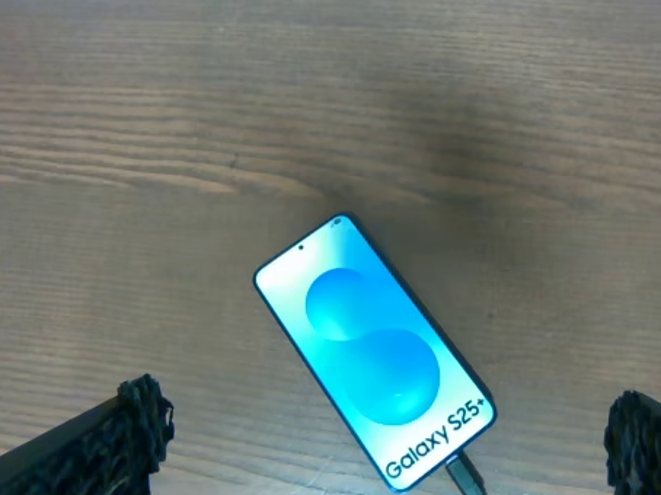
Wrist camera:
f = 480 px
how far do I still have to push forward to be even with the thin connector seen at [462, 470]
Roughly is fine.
11 cm more.

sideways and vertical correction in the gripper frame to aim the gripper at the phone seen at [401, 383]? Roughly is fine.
You'd move 1 cm right and 11 cm down.

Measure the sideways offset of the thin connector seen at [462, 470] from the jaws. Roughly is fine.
Looks like 4 cm right.

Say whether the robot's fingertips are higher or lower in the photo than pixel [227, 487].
In the photo, the robot's fingertips appear higher than pixel [227, 487].

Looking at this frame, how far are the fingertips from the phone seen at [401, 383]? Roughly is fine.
18 cm away.

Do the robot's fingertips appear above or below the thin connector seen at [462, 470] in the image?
The robot's fingertips appear above the thin connector seen at [462, 470] in the image.

